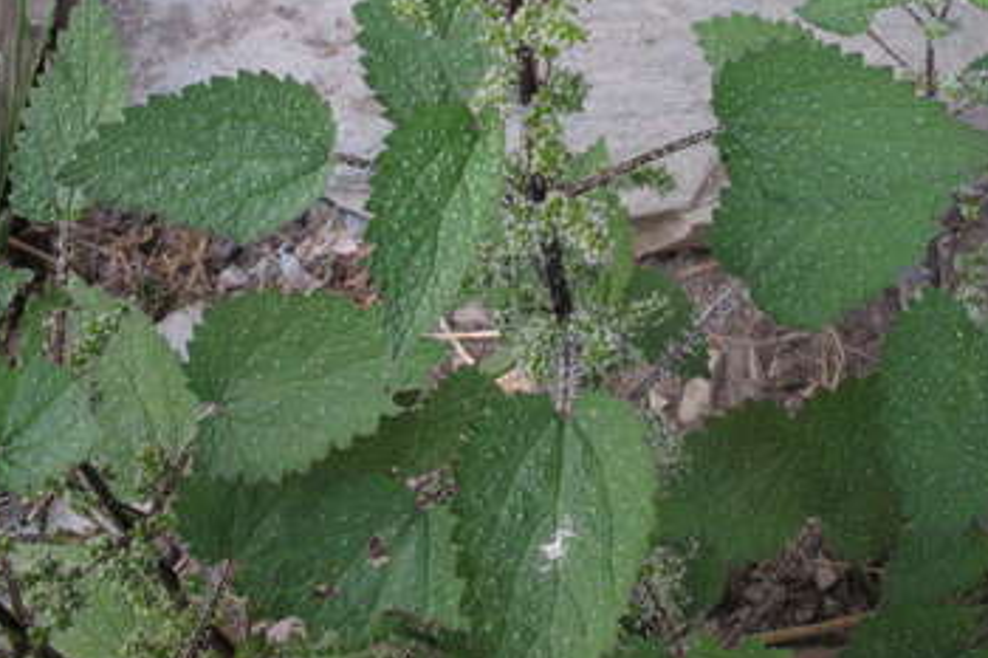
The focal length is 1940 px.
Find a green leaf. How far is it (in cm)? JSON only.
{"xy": [828, 176], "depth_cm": 52.4}
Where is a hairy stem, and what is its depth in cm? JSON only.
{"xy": [639, 162], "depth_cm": 53.5}
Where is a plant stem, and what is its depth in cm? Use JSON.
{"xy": [540, 182], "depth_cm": 54.0}
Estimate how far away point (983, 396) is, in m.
0.633
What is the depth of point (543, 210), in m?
0.528
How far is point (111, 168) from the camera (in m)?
0.523
